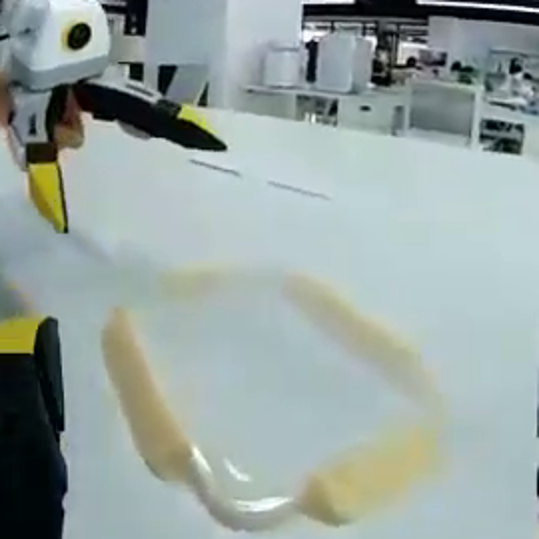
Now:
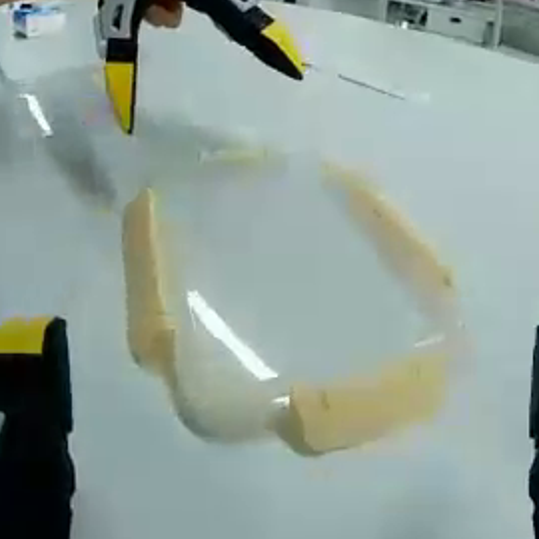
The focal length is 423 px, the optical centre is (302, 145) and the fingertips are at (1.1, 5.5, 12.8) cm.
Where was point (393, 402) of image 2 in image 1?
[401, 467]
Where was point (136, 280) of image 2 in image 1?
[133, 401]
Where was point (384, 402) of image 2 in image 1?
[394, 467]
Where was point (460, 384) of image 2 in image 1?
[449, 446]
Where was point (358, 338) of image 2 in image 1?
[349, 423]
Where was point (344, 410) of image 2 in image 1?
[362, 480]
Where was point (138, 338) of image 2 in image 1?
[153, 456]
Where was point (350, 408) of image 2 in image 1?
[366, 477]
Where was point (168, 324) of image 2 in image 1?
[179, 440]
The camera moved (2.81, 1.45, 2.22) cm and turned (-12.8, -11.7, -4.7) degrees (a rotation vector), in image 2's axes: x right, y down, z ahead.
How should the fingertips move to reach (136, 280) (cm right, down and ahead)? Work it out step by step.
In image 1: (133, 401)
Lens distortion: too large to triangulate
Depth: about 19.5 cm
Right of the camera: about -8.4 cm
Down from the camera: about 6.9 cm
Offset = (right, down, depth) - fingertips = (-8.4, 6.9, 19.5) - (1.1, 5.5, 12.8) = (-9.5, 1.4, 6.7) cm
Between the fingers? no
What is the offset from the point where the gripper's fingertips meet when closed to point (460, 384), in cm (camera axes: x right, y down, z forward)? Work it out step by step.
In image 1: (449, 446)
Lens distortion: large, but it has little effect on this depth
Corrected for the turn = (449, 446) rotated by (12.8, 11.7, 4.7) degrees = (507, 353)
Disparity in x = 507 - 460 = 47 px
Pixels from centre = 507 - 302 = 205 px
Depth = (focal length * move right - pixels from centre * move ahead) / disparity = (423 * 2.81 - 205 * 2.22) / 47 = (1188.63 - 455.1) / 47 = 733.53 / 47 = 15.6 cm
Right of the camera: about 7.0 cm
Down from the camera: about 10.6 cm
Offset = (right, down, depth) - fingertips = (7.0, 10.6, 15.6) - (1.1, 5.5, 12.8) = (5.9, 5.1, 2.8) cm
Between the fingers? no
